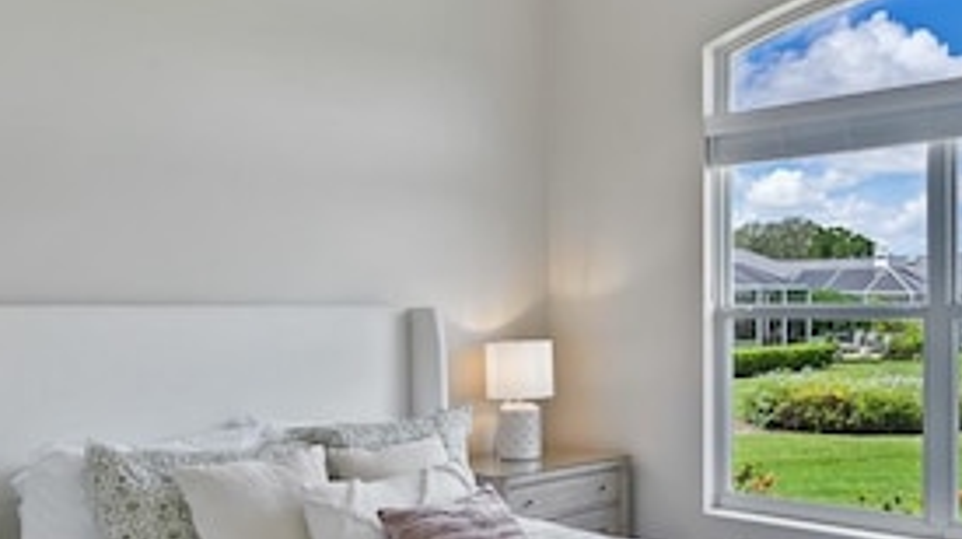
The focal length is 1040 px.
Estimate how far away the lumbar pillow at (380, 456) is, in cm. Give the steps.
Edge pixels: (330, 467), (447, 452)
Real span ≈ 35.4 cm
Span in the image = √((447 − 330)² + (467 − 452)²) = 118 px
Depth = focal length × real span / span in the image = 1040 × 35.4 / 118 = 312.0 cm
